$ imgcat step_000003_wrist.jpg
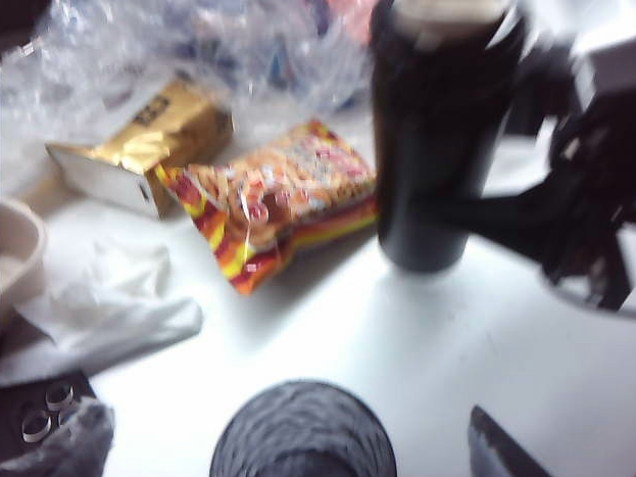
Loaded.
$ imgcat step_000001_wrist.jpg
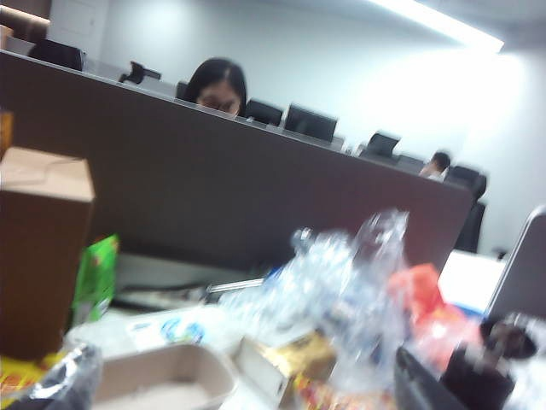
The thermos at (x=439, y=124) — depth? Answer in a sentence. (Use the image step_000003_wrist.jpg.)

I'd estimate 8.0in.

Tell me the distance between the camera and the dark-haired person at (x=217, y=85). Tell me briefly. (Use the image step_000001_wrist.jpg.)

About 52.1in.

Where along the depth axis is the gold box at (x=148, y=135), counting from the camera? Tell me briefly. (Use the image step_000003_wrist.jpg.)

Somewhere near 15.7in.

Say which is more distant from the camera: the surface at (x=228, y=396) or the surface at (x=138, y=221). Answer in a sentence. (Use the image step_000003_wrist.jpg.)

My answer is the surface at (x=138, y=221).

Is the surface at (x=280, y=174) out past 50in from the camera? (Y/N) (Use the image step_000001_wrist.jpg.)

N

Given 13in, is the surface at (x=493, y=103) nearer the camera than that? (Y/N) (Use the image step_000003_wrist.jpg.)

Y

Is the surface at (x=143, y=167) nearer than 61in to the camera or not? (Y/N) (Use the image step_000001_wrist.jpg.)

Y

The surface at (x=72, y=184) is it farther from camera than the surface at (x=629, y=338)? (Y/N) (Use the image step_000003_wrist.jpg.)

Y

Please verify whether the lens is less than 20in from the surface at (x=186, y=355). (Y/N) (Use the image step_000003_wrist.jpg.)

Y

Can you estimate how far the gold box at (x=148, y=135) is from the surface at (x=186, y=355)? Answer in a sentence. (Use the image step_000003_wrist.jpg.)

It comes to 7.5in.

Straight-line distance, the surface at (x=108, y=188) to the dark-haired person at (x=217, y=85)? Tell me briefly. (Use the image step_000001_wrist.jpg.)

28.7in

